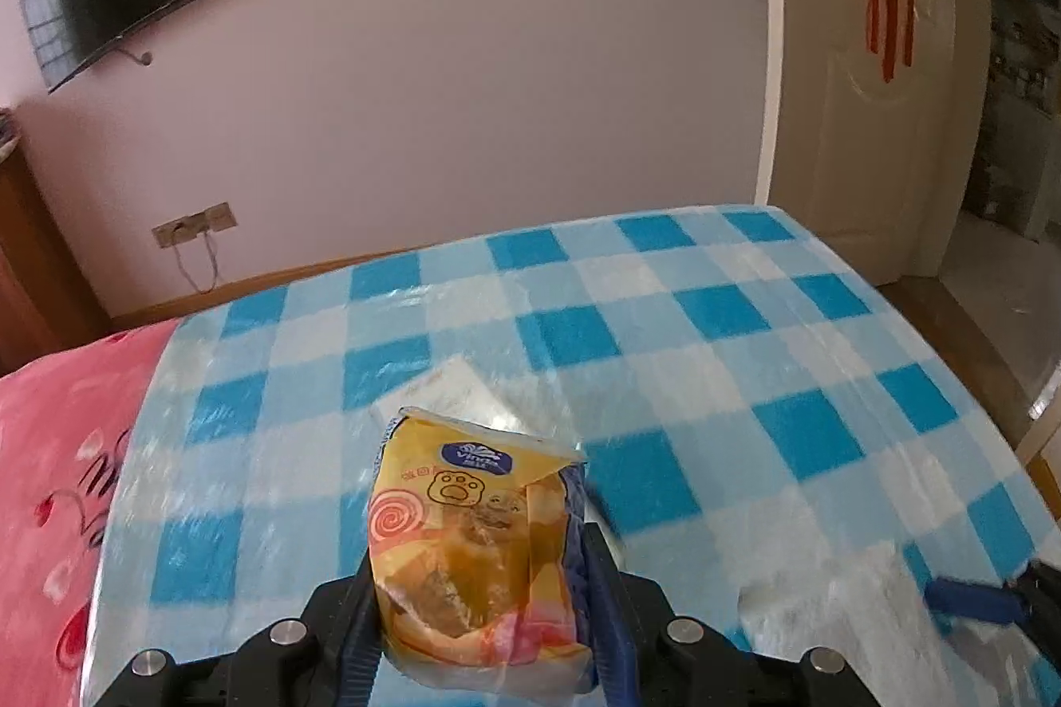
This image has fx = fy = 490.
> When you look at this photo, can you tell me which of the two, the blue-checked plastic-covered table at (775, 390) or the crinkly yellow snack wrapper, is positioned farther away from the camera that took it?
blue-checked plastic-covered table
> Does the crinkly yellow snack wrapper stretch wider than 2cm? (Y/N)
Y
